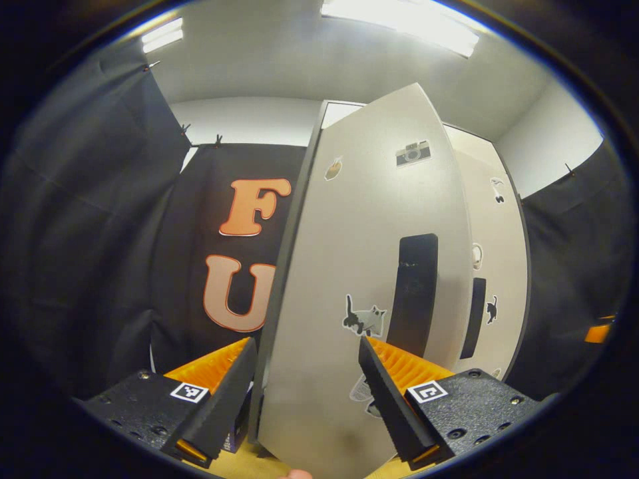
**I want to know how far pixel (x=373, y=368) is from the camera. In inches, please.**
4.1 inches

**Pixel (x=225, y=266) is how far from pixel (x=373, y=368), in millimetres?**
794 millimetres

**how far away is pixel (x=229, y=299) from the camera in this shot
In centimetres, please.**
75.2 centimetres

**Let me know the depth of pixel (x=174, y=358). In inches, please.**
24.5 inches

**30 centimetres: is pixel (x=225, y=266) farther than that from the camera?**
yes

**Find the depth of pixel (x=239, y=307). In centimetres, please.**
74.7 centimetres

